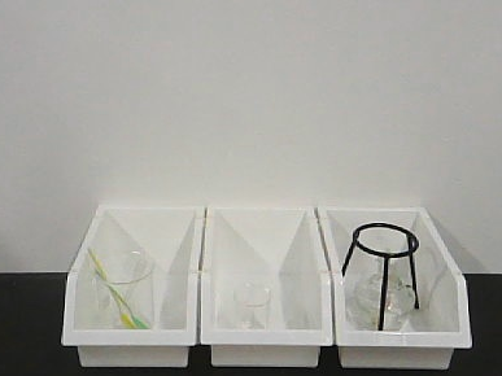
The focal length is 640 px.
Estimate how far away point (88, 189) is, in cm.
90.8
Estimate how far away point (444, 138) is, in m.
0.879
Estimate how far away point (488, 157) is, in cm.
89.6
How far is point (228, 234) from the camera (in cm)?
92.7
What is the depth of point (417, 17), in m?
0.815
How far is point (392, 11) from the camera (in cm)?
81.1
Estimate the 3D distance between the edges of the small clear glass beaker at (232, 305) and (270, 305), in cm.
5.4
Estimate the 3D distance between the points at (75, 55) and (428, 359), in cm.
58.6
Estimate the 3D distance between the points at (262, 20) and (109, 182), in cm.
30.8
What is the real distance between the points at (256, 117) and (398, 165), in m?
0.212
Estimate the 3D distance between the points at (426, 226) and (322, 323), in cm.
25.1
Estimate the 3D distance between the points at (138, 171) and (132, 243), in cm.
10.8
